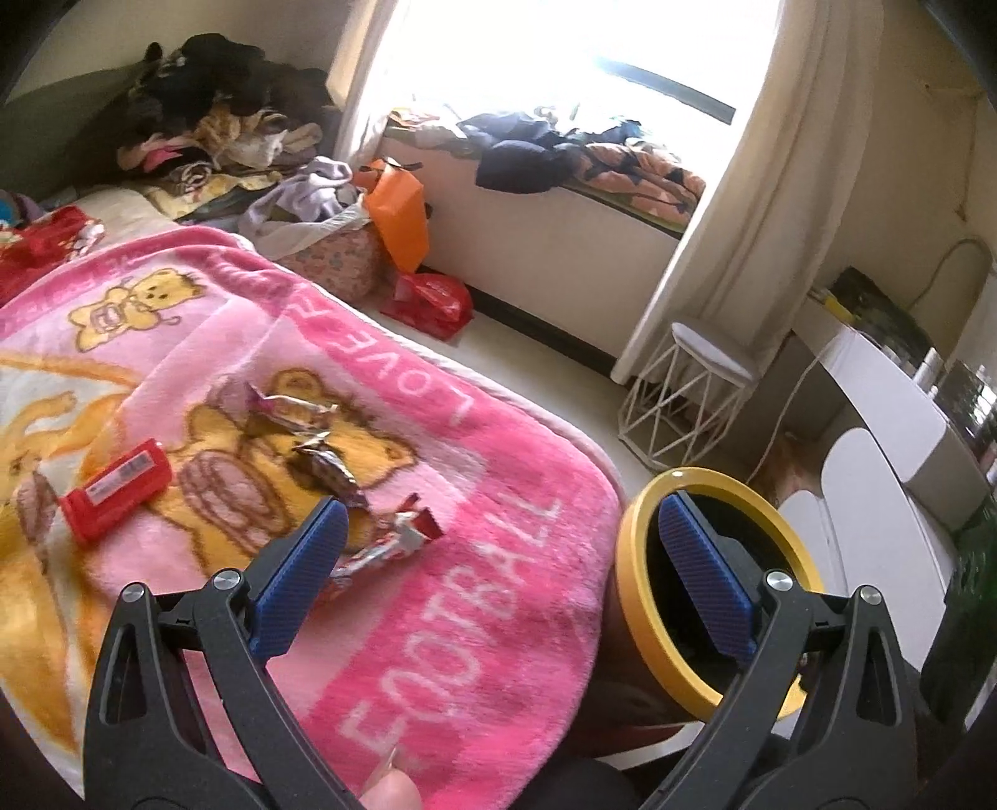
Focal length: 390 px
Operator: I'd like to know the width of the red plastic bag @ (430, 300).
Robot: That'd be about 33.6 cm.
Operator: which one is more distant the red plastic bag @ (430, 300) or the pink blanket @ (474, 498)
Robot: It's the red plastic bag.
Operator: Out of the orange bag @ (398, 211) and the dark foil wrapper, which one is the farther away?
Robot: The orange bag is further away.
